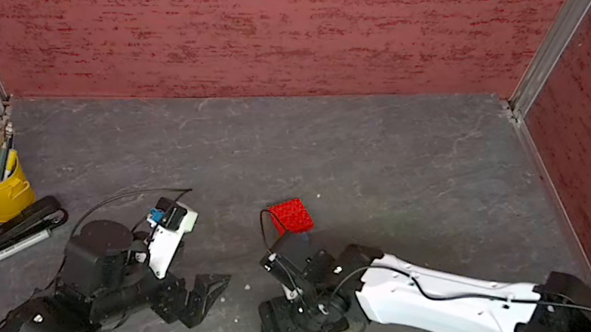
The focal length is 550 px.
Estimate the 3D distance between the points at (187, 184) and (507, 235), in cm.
61.9
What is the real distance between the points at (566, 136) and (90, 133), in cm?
99.0
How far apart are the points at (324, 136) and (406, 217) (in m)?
0.254
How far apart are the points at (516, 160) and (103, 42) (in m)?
0.904
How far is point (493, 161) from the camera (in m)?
1.143
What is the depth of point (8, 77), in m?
1.219
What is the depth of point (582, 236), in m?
1.065
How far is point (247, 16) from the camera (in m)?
1.091
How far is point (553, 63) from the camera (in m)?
1.151
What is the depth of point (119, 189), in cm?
108.1
